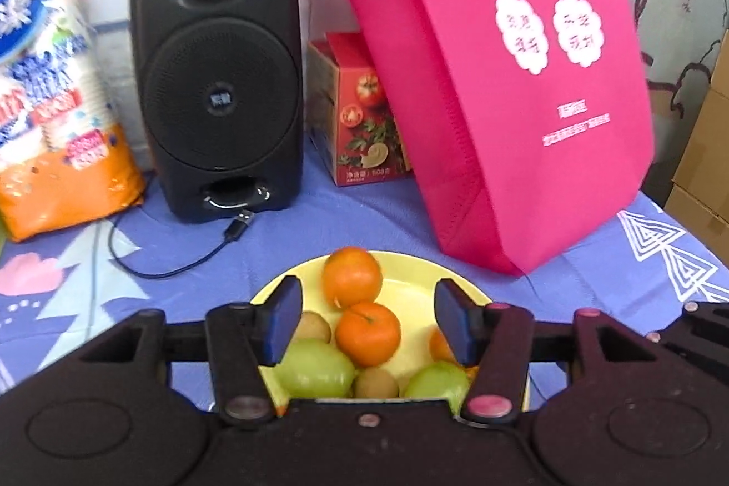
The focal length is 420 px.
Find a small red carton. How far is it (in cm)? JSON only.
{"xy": [352, 129], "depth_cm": 35.8}
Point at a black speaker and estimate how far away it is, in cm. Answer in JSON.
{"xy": [214, 1], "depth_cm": 25.4}
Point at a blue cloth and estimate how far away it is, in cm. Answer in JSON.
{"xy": [636, 269], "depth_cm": 32.4}
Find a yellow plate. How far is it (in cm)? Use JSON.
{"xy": [408, 276], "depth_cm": 29.8}
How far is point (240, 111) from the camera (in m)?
0.295
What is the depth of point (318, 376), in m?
0.203
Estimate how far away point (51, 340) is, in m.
0.217
